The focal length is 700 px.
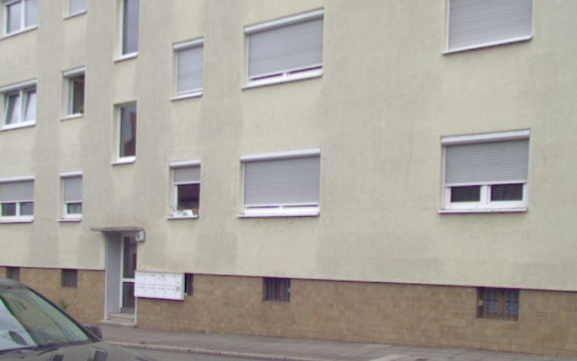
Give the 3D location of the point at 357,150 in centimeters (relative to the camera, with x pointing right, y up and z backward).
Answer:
(139, 57, -1450)

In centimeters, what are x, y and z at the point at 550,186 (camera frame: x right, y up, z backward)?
(443, -12, -1227)

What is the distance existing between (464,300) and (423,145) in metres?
2.95

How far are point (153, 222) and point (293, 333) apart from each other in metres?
5.02

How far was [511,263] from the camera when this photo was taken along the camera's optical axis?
12488mm

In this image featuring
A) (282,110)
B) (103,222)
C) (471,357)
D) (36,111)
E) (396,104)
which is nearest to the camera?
(471,357)

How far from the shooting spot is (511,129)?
12.8m

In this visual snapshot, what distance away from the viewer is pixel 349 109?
14743mm

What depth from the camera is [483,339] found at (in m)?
12.6

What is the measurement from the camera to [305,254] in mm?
15004

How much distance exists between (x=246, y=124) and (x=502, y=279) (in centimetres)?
674

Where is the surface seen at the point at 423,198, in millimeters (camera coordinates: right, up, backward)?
(2558, -356, -13542)

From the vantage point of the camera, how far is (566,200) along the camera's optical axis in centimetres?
1208

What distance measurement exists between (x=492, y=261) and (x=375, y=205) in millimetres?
2591

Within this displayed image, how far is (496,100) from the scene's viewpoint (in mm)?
12991

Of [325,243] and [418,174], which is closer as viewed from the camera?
[418,174]

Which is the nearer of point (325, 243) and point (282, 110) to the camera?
point (325, 243)

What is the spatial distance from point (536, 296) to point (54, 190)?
14.0m

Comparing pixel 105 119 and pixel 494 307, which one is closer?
pixel 494 307

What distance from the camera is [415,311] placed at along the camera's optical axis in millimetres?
13464

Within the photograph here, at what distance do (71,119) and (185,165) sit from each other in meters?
4.79

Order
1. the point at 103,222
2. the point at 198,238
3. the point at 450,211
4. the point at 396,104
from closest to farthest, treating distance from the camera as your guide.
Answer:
the point at 450,211 → the point at 396,104 → the point at 198,238 → the point at 103,222

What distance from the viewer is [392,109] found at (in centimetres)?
1415
